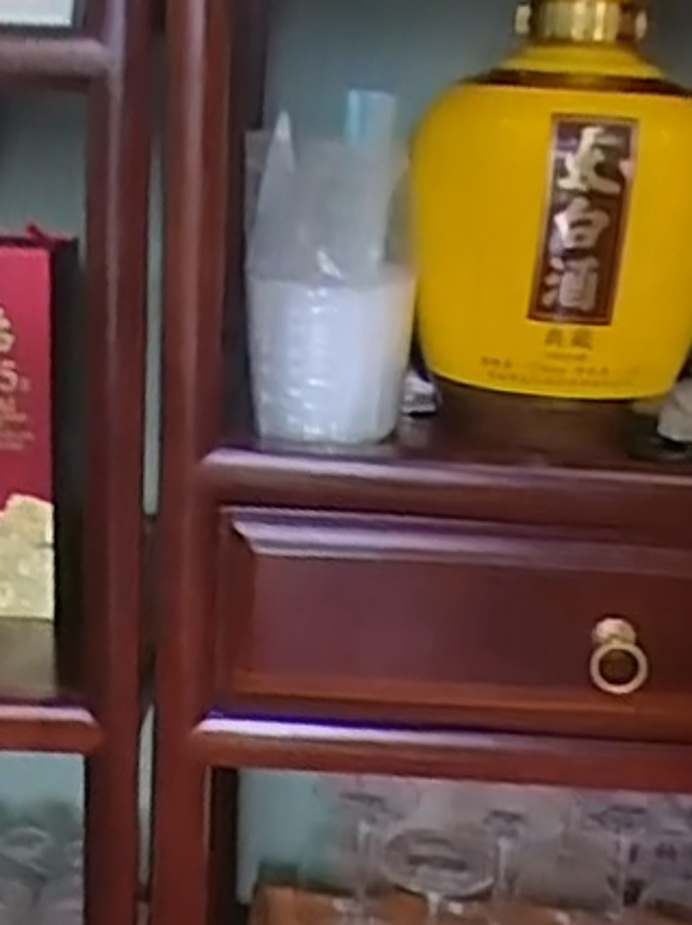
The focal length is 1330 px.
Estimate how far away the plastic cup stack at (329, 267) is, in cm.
73.1
